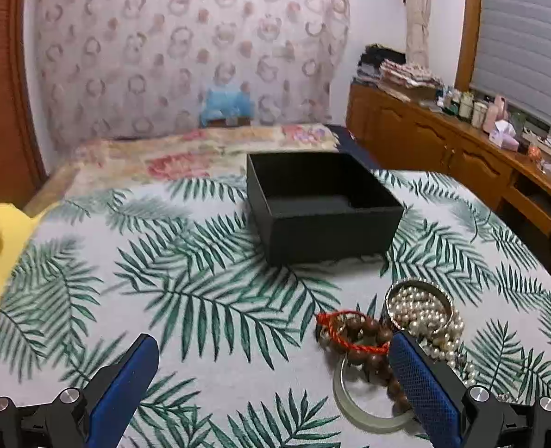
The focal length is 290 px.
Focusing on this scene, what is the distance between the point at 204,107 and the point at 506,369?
7.042 feet

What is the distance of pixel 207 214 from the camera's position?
316mm

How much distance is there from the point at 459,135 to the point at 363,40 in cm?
124.9

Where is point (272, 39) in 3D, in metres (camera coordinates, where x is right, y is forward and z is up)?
(-0.016, 1.767, 1.352)

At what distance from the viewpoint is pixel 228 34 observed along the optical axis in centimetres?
168.5

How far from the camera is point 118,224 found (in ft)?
0.966

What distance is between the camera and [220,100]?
6.272 feet

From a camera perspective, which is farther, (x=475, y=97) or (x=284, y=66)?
(x=284, y=66)

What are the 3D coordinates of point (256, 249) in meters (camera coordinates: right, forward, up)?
(-0.018, 0.273, -0.024)

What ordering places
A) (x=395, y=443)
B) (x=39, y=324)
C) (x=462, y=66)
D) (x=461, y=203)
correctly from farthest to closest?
(x=462, y=66), (x=461, y=203), (x=39, y=324), (x=395, y=443)

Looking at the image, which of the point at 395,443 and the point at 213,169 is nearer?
the point at 395,443

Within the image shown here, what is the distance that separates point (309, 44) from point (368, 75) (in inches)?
19.85

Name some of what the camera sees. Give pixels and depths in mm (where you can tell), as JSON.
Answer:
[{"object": "open black box", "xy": [321, 207]}, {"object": "leaf-print cloth", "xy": [191, 301], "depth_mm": 218}, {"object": "pale bangle", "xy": [365, 417]}]

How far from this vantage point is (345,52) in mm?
1936

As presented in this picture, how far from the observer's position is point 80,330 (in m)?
0.181

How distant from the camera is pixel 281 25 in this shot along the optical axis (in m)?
1.708

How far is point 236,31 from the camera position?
1685 mm

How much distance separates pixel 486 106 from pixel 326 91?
1.220 metres
